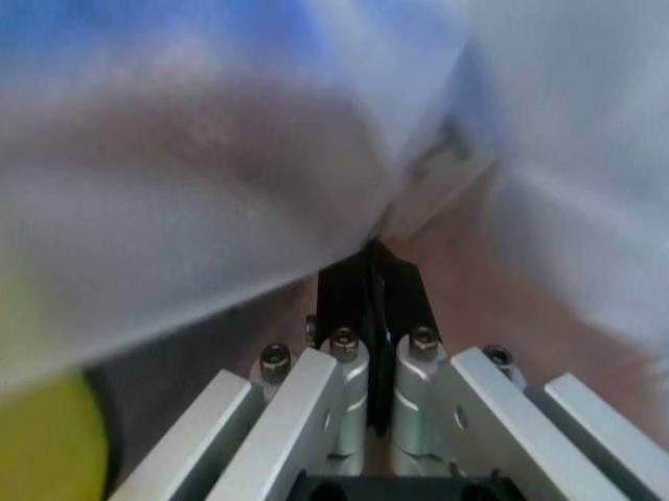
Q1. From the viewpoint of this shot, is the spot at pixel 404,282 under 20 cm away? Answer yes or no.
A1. Yes

